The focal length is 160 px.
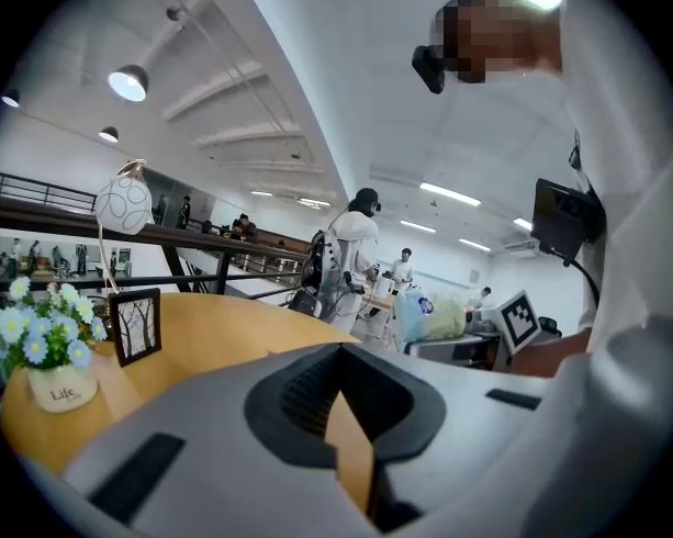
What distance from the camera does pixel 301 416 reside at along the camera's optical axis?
0.067 metres

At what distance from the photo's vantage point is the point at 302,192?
5.455 metres

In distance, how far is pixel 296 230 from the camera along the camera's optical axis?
5.751 metres

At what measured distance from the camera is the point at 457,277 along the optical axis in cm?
511.2

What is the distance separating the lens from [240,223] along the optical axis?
3713 millimetres

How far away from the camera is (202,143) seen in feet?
11.060

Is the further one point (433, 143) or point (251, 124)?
point (251, 124)

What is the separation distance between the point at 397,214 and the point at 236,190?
605.4 cm

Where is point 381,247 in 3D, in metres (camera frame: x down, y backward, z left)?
(-0.725, -5.473, -1.527)

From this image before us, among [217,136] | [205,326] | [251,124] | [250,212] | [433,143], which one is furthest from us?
[250,212]

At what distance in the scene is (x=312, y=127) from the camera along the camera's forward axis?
1.168m

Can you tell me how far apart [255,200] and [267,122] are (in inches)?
151.27

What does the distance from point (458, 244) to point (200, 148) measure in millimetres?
9238

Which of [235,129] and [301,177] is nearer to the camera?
[235,129]

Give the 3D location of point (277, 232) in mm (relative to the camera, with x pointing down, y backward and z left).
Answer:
(-1352, -5838, 2188)

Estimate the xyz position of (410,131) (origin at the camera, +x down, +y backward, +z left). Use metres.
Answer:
(-2.350, -2.181, -1.251)

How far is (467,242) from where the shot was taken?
4.800 m

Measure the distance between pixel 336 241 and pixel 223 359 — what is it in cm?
84.8

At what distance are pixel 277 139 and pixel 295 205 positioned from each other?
2.682 metres

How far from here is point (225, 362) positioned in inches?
12.33

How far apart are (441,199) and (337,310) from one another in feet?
14.527

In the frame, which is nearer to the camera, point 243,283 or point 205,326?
point 205,326

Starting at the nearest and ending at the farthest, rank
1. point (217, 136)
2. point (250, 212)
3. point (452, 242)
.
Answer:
point (217, 136) < point (452, 242) < point (250, 212)
